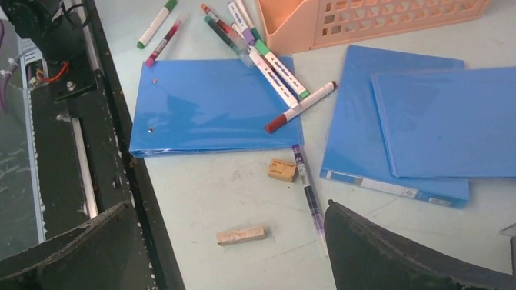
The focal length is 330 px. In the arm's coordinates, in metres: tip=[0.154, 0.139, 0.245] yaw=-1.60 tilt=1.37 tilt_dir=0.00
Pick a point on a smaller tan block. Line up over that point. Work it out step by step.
Smaller tan block: at (234, 237)
Spot straight below the gripper: (258, 288)
Offset right in the image ≈ -0.024 m
Offset up in the image ≈ 0.052 m
Image right, in the arm's axes = (cos(yaw), sin(yaw)) = (cos(-1.60), sin(-1.60)) = (-0.029, -1.000)
Image up, in the arm's axes = (-sin(yaw), cos(yaw)) = (1.000, -0.029)
Move = offset right × image right + offset up × image up = -0.024 × (-0.029, -1.000) + 0.052 × (1.000, -0.029) = (0.053, 0.022) m
Goal = tip + move = (0.154, 0.139) + (0.053, 0.022) = (0.207, 0.161) m
Distance to move = √(0.053² + 0.022²) = 0.057 m
Already lined up (within 0.02 m)? 0.057 ≥ 0.02, so no
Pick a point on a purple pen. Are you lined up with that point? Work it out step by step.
Purple pen: at (316, 214)
Spot straight below the gripper: (258, 288)
Offset right in the image ≈ 0.070 m
Offset up in the image ≈ 0.079 m
Image right, in the arm's axes = (cos(yaw), sin(yaw)) = (cos(-1.60), sin(-1.60)) = (-0.029, -1.000)
Image up, in the arm's axes = (-sin(yaw), cos(yaw)) = (1.000, -0.029)
Move = offset right × image right + offset up × image up = 0.070 × (-0.029, -1.000) + 0.079 × (1.000, -0.029) = (0.077, -0.072) m
Goal = tip + move = (0.154, 0.139) + (0.077, -0.072) = (0.231, 0.067) m
Distance to move = √(0.077² + (-0.072)²) = 0.105 m
Lined up (within 0.02 m)? 0.105 ≥ 0.02, so no
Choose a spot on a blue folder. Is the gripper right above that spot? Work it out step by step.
Blue folder: at (209, 102)
Spot straight below the gripper: (258, 288)
Offset right in the image ≈ -0.059 m
Offset up in the image ≈ 0.251 m
Image right, in the arm's axes = (cos(yaw), sin(yaw)) = (cos(-1.60), sin(-1.60)) = (-0.029, -1.000)
Image up, in the arm's axes = (-sin(yaw), cos(yaw)) = (1.000, -0.029)
Move = offset right × image right + offset up × image up = -0.059 × (-0.029, -1.000) + 0.251 × (1.000, -0.029) = (0.253, 0.052) m
Goal = tip + move = (0.154, 0.139) + (0.253, 0.052) = (0.407, 0.191) m
Distance to move = √(0.253² + 0.052²) = 0.258 m
Lined up (within 0.02 m)? 0.258 ≥ 0.02, so no
